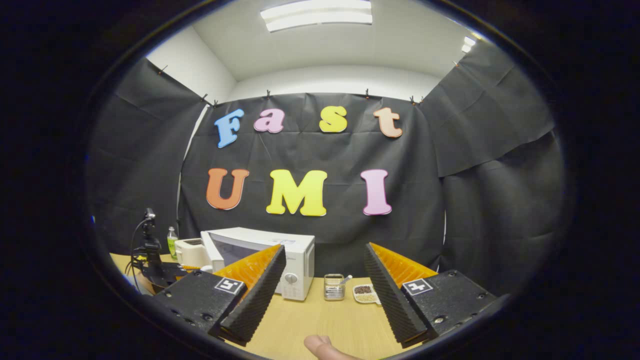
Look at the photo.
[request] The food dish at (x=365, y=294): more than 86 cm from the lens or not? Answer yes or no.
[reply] no
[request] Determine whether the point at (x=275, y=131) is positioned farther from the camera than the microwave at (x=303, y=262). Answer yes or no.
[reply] yes
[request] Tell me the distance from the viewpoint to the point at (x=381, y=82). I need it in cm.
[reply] approximately 147 cm
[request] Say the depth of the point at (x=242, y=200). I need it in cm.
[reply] approximately 93 cm
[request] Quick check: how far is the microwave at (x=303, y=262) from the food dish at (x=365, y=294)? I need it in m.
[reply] approximately 0.31 m
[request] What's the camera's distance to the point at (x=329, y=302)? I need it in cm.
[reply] approximately 43 cm
